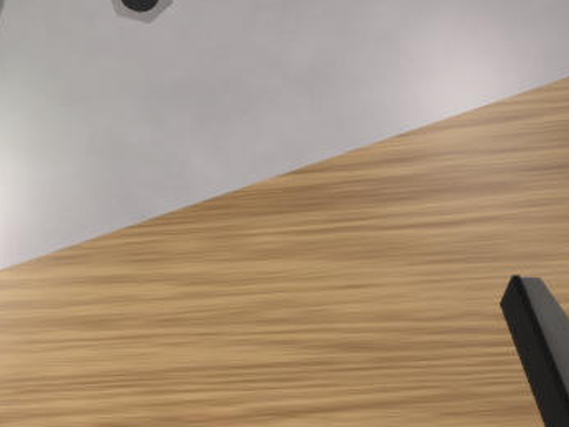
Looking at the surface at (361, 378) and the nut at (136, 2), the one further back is the surface at (361, 378).
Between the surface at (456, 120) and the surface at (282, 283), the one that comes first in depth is the surface at (456, 120).
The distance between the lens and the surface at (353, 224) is 12.5 inches.
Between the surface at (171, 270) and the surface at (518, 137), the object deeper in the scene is the surface at (171, 270).
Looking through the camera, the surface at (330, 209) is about 12.2 inches away.
